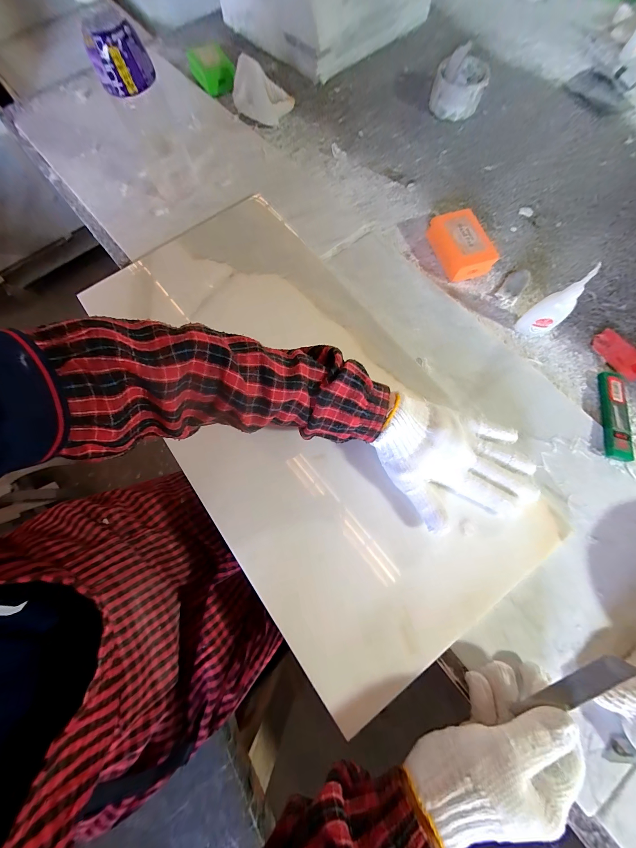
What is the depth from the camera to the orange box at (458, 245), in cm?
41.6
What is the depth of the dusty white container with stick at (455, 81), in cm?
48.3
